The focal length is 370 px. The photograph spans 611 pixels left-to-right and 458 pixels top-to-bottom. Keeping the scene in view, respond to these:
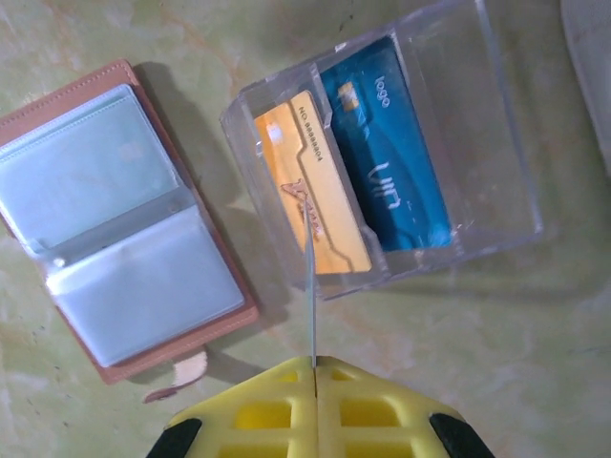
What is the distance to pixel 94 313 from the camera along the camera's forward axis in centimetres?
20.8

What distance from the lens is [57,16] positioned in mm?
191

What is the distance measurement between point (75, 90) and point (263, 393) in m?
0.195

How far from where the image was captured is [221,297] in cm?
21.1

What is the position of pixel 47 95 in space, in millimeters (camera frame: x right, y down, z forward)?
(-137, -70, 192)

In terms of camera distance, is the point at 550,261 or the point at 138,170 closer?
the point at 138,170

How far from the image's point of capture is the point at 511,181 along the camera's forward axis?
0.705ft

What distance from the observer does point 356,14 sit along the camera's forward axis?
7.71 inches

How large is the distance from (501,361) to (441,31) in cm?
20.2

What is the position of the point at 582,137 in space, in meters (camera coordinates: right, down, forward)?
(0.158, -0.053, 0.211)

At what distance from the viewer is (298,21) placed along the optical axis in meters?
0.195

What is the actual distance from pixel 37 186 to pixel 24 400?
0.452 ft

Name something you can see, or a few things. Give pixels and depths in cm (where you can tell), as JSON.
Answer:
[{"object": "blue card", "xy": [386, 162], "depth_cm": 16.6}, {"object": "table", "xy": [535, 363], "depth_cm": 23.7}, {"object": "card holder", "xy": [115, 229], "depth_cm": 20.1}, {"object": "orange card", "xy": [334, 229], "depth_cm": 17.7}, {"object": "clear box", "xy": [497, 143]}]

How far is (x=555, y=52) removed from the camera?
20.2cm

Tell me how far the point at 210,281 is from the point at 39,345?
0.117 meters

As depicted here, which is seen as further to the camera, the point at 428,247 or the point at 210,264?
the point at 210,264

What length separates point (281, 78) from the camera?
0.514ft

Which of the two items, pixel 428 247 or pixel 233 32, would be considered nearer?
pixel 428 247
